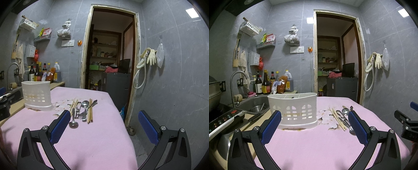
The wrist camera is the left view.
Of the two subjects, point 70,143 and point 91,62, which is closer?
point 70,143

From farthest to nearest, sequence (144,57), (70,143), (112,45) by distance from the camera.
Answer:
(112,45) → (144,57) → (70,143)

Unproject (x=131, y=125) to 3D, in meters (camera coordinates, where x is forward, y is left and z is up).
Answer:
(1.192, -0.462, -0.645)

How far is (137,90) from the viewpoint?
1071 mm

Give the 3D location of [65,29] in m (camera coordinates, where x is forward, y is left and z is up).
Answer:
(0.735, 0.478, 0.729)

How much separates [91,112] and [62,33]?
3.188 ft

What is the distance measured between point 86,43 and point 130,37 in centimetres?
118.0

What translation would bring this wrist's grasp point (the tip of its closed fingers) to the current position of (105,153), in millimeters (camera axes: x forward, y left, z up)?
(22, -5, -128)

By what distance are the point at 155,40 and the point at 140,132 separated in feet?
4.000

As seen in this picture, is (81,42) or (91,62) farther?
(91,62)

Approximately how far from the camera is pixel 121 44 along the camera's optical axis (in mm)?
2045

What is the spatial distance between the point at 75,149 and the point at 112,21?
254.4 cm

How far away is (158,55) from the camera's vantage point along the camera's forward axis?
632mm

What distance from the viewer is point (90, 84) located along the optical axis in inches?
83.79

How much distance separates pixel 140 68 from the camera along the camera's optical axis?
988 millimetres

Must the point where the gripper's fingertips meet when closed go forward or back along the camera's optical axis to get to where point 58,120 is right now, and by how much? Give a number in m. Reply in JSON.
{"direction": "back", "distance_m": 0.051}

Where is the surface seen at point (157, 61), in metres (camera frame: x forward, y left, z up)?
(0.663, -0.556, 0.263)

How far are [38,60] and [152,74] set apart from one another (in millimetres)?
1561

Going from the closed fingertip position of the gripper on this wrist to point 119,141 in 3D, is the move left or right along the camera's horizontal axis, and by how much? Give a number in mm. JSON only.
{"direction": "right", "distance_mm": 44}

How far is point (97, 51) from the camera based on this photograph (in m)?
2.140

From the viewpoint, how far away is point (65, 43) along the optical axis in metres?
0.836

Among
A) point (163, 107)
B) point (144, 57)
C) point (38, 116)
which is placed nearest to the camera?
point (38, 116)

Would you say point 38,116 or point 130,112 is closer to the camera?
point 38,116

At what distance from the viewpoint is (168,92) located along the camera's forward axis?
0.574 m

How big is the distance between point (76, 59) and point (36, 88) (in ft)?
2.468

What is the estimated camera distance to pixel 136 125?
1055 mm

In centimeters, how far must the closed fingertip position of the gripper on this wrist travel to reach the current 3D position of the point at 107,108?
26.7
